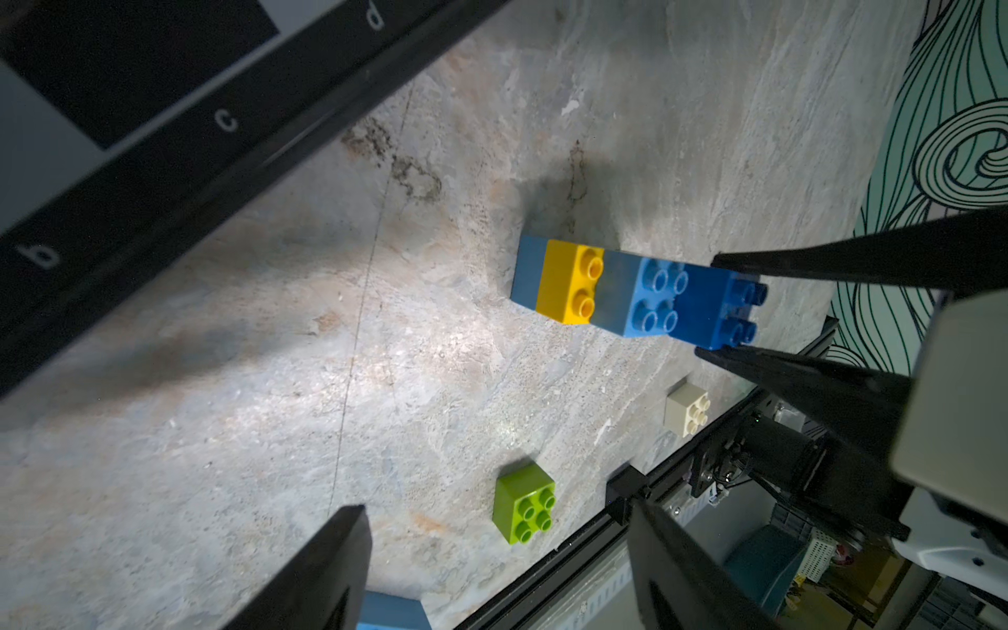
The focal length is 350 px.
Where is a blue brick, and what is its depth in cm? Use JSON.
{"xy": [638, 287], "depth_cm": 14.3}
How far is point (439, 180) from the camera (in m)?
0.14
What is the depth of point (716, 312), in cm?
15.1
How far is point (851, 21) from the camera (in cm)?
29.7
